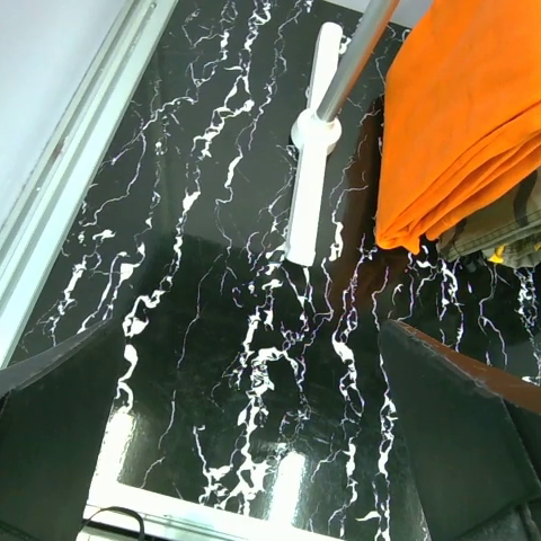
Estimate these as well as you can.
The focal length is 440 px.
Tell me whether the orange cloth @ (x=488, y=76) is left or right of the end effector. right
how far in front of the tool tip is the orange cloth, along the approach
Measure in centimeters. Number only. 27.9
